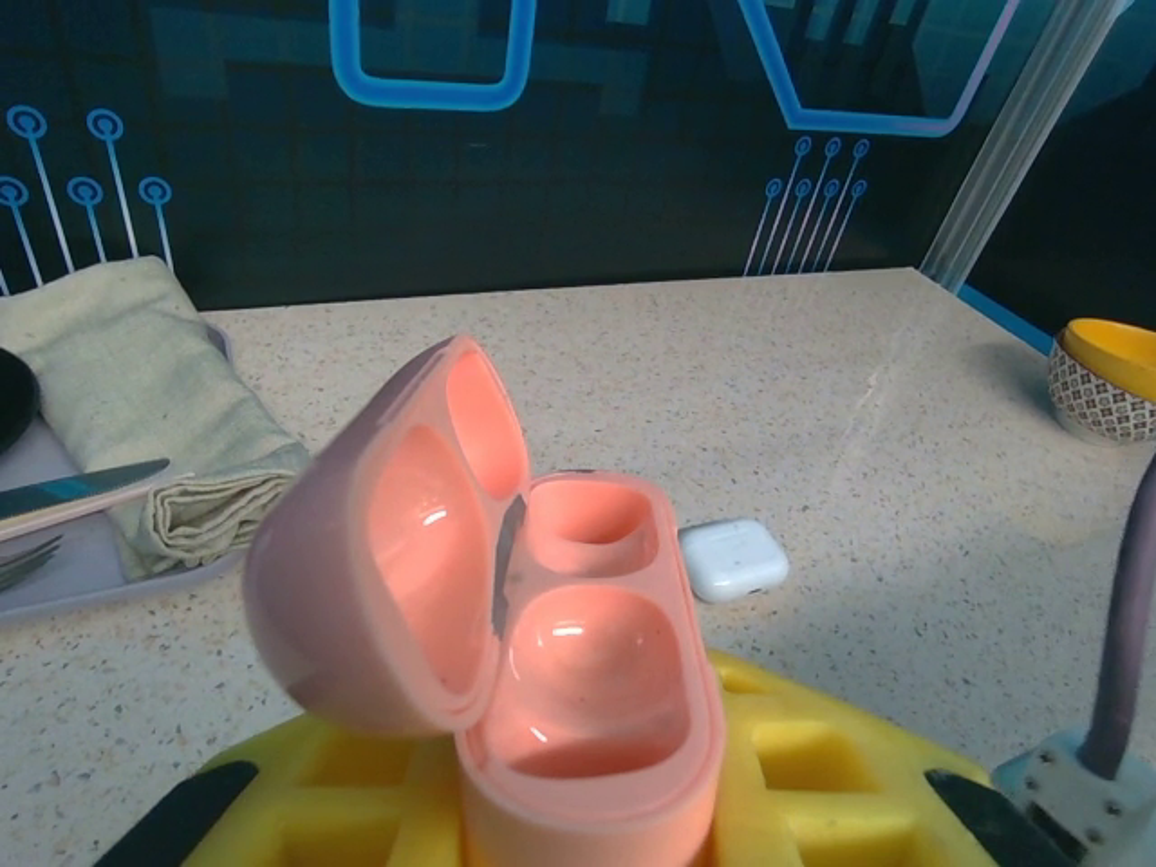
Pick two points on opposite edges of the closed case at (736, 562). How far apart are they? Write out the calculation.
True size: about 4.3 cm
Edge pixels: (726, 520), (744, 594)
Apparent size = sqrt((744 - 726)^2 + (594 - 520)^2) = 76 px
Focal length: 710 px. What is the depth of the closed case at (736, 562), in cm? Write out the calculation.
Depth = focal length * true size / apparent size = 710 * 4.3 / 76 = 40.2 cm
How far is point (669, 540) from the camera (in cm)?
8.0
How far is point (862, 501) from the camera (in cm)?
45.5
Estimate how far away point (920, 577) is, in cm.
41.1
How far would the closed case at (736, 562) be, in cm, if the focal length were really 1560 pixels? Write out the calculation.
Depth = focal length * true size / apparent size = 1560 * 4.3 / 76 = 88.3 cm
